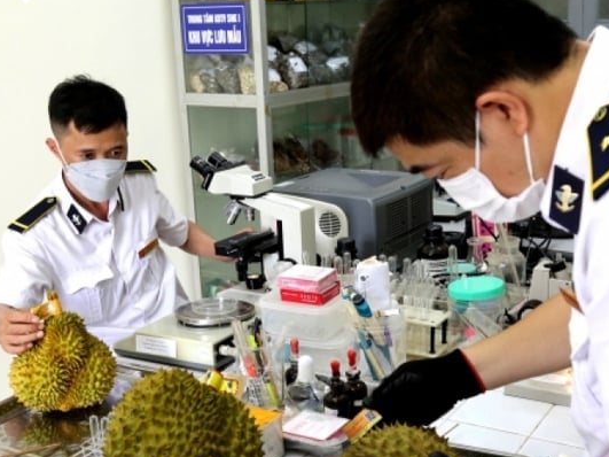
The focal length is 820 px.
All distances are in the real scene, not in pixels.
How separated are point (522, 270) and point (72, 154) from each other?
130cm

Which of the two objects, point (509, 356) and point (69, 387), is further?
point (69, 387)

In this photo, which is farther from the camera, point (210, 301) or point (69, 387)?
point (210, 301)

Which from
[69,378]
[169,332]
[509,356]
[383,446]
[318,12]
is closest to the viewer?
[383,446]

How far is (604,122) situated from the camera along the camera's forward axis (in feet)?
2.89

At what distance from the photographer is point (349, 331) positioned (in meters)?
1.85

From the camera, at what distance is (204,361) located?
191 cm

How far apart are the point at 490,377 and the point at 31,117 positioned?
7.34 ft

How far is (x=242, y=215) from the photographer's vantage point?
291cm

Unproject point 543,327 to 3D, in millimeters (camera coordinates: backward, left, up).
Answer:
(-1394, -419, -174)

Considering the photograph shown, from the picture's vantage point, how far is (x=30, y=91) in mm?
3111

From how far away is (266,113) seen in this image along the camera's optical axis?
3.32 meters

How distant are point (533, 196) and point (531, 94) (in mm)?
175

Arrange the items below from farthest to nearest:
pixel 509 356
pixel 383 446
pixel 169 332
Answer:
pixel 169 332 → pixel 509 356 → pixel 383 446

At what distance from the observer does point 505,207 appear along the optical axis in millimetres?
1113

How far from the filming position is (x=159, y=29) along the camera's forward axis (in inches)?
137

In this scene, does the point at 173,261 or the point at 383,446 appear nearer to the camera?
the point at 383,446

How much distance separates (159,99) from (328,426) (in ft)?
7.54

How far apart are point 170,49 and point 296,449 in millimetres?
2391

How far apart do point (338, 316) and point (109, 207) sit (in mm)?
941

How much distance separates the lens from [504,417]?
1.59 meters

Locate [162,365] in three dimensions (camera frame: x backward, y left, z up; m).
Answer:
(-1.95, 0.33, -0.32)

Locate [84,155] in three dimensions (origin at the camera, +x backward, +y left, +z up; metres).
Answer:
(-2.30, 0.59, 0.19)
